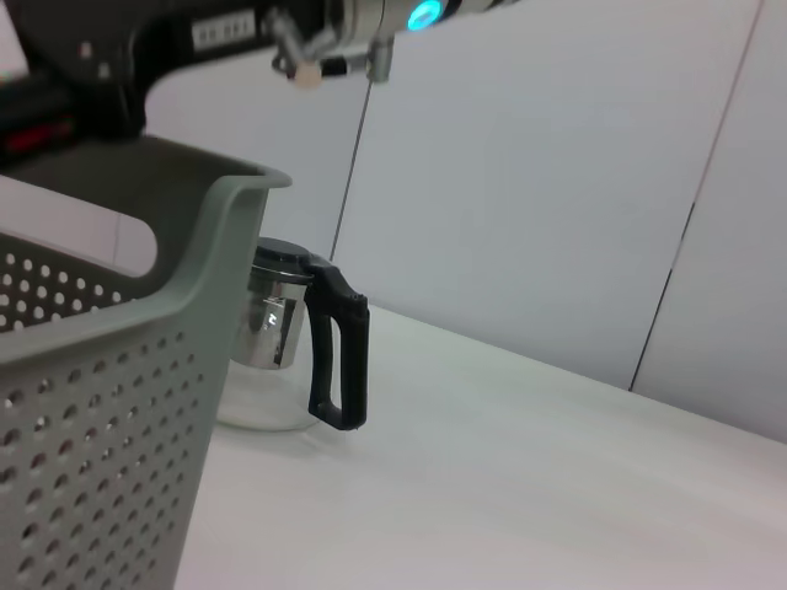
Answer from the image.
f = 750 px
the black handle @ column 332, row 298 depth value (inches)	18.9
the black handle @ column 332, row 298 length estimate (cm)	10.8
